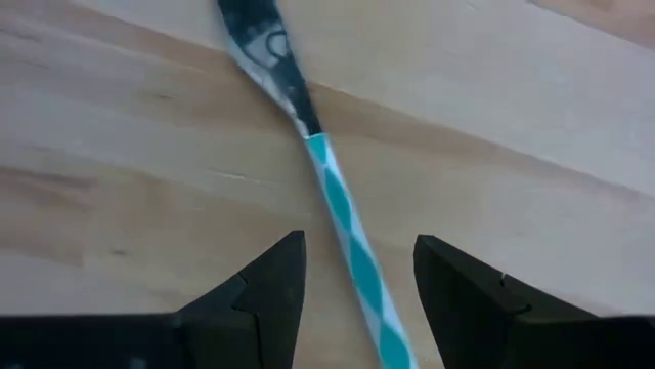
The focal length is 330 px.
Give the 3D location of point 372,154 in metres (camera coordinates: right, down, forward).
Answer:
(0.015, -0.012, 0.119)

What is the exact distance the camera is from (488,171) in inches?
4.83

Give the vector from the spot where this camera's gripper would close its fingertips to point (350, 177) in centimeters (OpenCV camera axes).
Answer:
(-0.3, -2.3, 1.2)

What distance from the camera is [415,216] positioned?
0.127 metres

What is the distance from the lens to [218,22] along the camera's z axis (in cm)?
10.5

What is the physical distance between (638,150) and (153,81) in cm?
17.6

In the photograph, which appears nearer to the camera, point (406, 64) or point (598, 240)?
point (406, 64)

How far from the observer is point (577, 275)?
0.137 metres

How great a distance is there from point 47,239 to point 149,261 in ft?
0.125

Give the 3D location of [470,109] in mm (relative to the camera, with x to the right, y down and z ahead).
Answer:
(49, -27, 116)

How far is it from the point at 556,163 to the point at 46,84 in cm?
18.0

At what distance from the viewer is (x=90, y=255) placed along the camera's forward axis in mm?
126

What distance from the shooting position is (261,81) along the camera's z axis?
4.32 inches

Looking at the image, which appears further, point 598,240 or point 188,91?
point 598,240

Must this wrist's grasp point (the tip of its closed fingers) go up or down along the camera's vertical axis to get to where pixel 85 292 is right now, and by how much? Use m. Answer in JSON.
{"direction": "down", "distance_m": 0.023}

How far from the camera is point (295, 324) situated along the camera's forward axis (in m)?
0.089

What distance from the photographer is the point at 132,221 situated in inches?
4.84

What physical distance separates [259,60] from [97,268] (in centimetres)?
10.1

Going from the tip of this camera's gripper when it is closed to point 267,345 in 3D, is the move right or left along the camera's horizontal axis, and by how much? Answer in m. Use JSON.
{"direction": "left", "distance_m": 0.022}

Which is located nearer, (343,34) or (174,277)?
(343,34)

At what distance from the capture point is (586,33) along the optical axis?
0.110 meters

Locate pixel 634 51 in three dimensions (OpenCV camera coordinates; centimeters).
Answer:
(10.4, -4.6, 11.2)

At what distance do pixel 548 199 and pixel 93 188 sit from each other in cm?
17.0

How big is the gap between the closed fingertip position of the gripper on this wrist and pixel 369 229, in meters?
0.019

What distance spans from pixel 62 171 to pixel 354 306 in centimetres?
12.0
